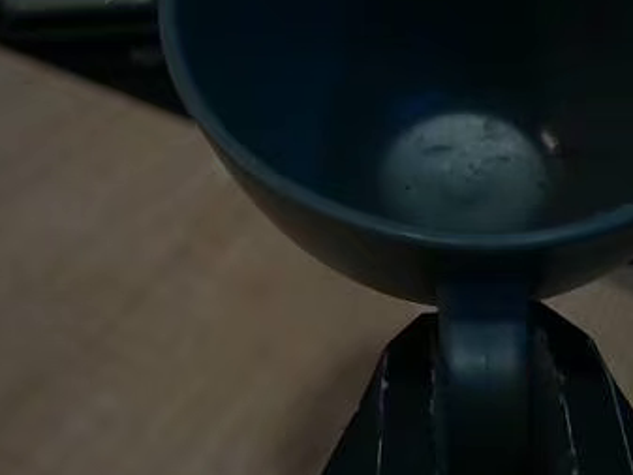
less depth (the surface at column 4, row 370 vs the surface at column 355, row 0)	the surface at column 355, row 0
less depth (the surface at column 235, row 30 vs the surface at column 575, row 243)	the surface at column 575, row 243
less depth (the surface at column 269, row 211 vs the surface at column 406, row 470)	the surface at column 406, row 470
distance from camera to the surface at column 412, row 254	89 millimetres
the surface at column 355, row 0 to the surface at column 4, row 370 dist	160 millimetres
